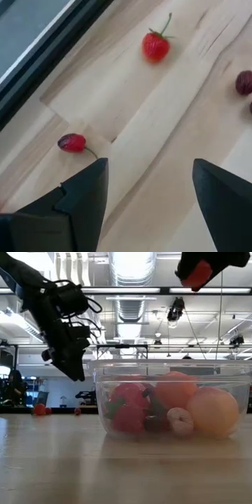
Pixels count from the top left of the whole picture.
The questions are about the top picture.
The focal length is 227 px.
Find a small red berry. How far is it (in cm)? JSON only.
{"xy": [72, 143], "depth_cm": 19.5}
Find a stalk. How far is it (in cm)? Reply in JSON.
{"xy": [167, 24], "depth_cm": 22.3}
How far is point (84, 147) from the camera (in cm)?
20.8
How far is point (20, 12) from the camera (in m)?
1.32
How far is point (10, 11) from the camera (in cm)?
133.1
